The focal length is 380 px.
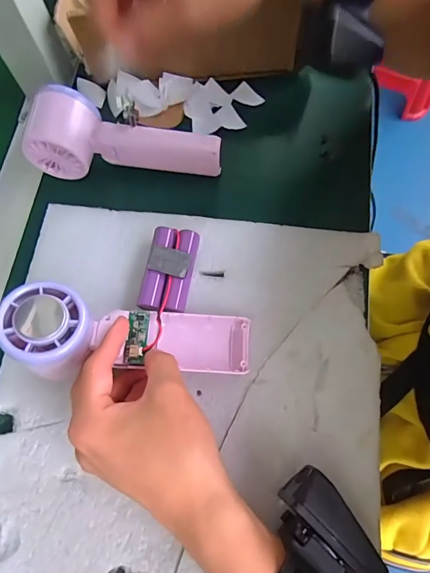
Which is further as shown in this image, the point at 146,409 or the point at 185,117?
the point at 185,117

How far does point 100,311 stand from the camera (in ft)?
0.99

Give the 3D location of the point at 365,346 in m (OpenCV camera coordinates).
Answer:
(0.113, 0.046, 0.281)

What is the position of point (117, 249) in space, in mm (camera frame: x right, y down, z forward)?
(-81, -30, 326)

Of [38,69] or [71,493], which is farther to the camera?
[38,69]

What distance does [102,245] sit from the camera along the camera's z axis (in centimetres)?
32.8

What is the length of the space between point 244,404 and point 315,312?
9.0 centimetres

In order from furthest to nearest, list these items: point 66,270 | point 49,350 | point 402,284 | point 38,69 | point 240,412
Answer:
point 402,284
point 38,69
point 66,270
point 240,412
point 49,350

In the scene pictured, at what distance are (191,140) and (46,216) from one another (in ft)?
0.45

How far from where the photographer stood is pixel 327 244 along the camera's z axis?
320 millimetres

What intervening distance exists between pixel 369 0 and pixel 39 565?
0.44 m

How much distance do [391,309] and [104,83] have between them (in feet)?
1.23

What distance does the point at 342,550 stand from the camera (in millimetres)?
204

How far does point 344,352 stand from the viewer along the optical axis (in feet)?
0.92

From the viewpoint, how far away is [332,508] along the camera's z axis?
214 millimetres

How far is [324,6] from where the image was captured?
262 millimetres

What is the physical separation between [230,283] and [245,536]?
0.593ft

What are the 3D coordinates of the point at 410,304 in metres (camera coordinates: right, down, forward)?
(0.211, 0.020, 0.407)

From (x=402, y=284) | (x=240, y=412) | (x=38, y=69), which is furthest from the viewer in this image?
(x=402, y=284)

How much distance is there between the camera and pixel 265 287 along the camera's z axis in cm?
30.8

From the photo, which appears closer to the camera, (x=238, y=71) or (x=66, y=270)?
(x=66, y=270)

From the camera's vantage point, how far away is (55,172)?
36.1 cm

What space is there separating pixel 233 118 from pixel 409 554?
1.544 feet
